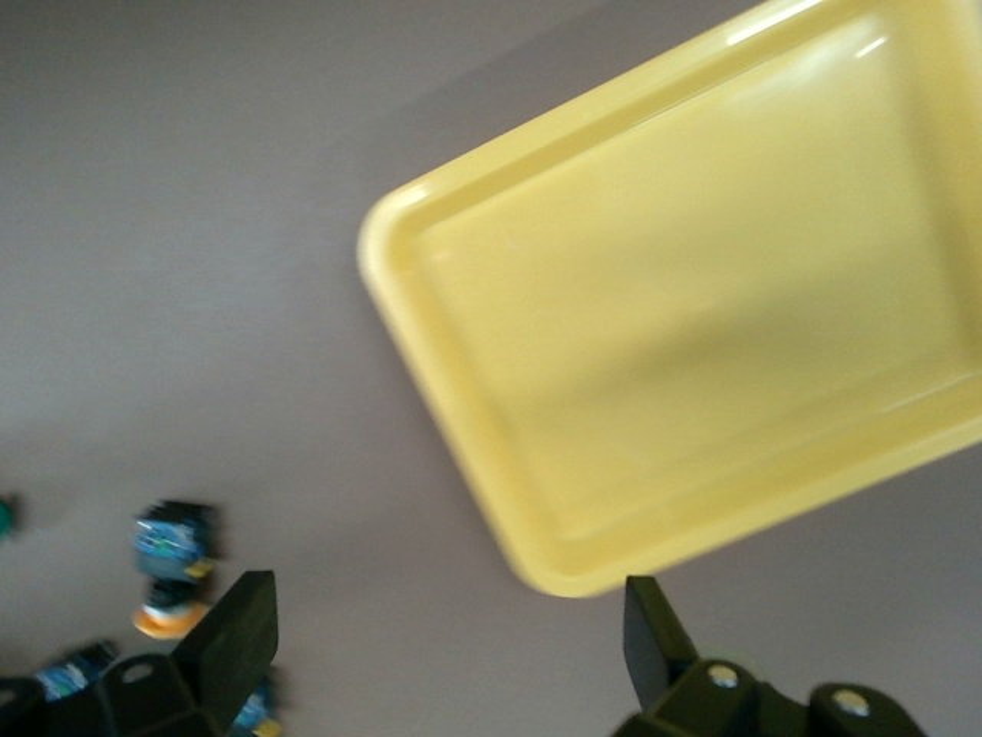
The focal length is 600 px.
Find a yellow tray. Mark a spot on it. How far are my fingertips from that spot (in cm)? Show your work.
Where the fingertips would meet: at (455, 587), depth ≈ 16.4 cm
Yellow tray: at (680, 307), depth ≈ 35.3 cm
Forward = object depth - fingertip depth = 35.3 - 16.4 = 18.9 cm
Right of the fingertips ≈ 12.1 cm
Down from the fingertips ≈ -9.7 cm
Total distance = sqrt(forward^2 + right^2 + down^2) = sqrt(18.9^2 + 12.1^2 + (-9.7)^2) = 24.4 cm
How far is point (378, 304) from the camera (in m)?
0.358
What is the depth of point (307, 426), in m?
0.377
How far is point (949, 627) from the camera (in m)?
0.394
